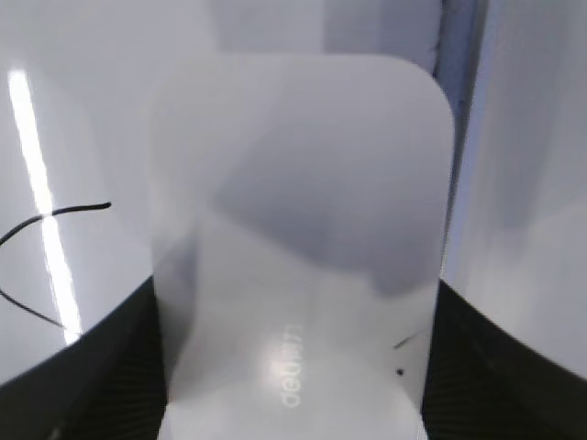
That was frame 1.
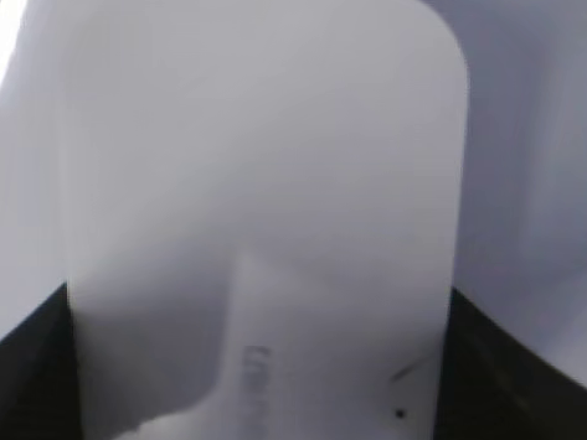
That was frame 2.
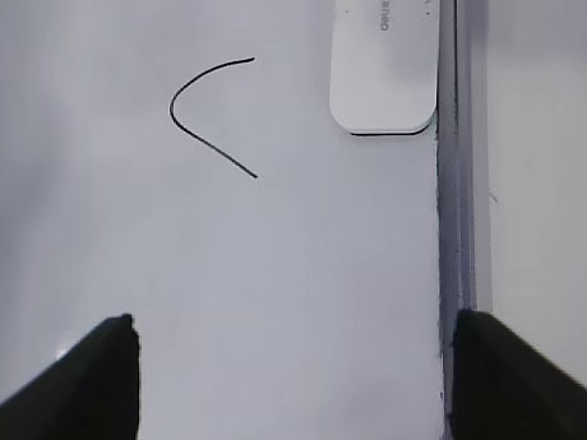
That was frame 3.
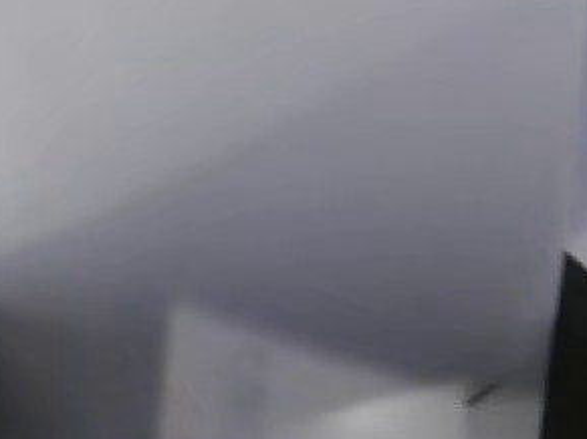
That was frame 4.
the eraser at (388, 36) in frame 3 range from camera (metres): 0.369
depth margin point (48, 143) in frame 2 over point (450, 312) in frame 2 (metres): 0.037
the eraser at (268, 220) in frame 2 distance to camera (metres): 0.096
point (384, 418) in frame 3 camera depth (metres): 0.353
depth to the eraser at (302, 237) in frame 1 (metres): 0.092
